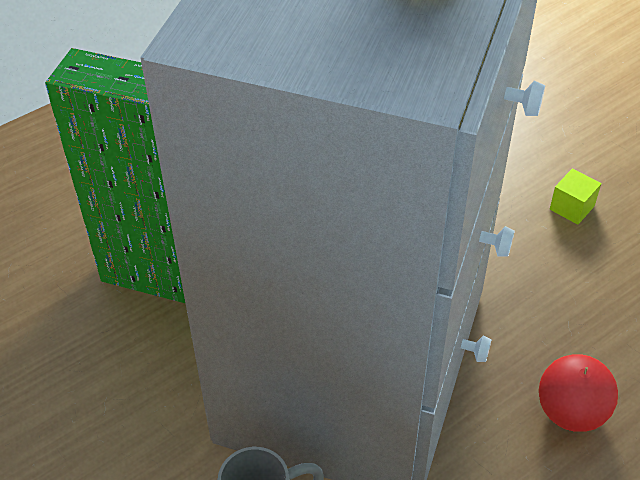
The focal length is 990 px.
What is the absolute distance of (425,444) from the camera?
3.023 feet

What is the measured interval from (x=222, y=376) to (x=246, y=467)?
0.09 meters

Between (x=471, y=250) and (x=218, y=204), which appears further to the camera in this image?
(x=471, y=250)

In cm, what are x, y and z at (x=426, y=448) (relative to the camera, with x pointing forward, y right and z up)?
(92.6, 9.9, -19.4)

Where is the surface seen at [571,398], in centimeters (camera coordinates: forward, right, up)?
(100.6, 25.4, -16.0)

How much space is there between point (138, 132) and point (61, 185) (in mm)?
367

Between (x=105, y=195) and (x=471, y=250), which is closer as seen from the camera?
(x=471, y=250)

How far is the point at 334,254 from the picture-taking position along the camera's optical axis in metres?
0.74

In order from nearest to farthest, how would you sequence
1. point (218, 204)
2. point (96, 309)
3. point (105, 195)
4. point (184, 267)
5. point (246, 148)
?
point (246, 148) → point (218, 204) → point (184, 267) → point (105, 195) → point (96, 309)

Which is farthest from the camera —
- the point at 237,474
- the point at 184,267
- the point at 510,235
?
the point at 237,474

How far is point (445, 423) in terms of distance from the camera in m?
1.06

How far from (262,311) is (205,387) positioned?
0.17m

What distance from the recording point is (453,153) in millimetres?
630

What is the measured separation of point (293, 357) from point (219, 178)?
0.21m

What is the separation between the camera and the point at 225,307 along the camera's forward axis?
84.8 cm

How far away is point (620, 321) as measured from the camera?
1147 millimetres

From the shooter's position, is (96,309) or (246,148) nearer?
(246,148)

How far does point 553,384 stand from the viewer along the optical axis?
1.02m

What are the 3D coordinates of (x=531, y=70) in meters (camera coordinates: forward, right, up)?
(1.439, 0.306, 0.245)

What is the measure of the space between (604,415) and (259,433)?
1.151 feet

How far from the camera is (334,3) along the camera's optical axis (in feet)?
2.29

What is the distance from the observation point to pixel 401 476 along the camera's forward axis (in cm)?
96.6

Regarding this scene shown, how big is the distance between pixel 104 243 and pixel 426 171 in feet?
1.89
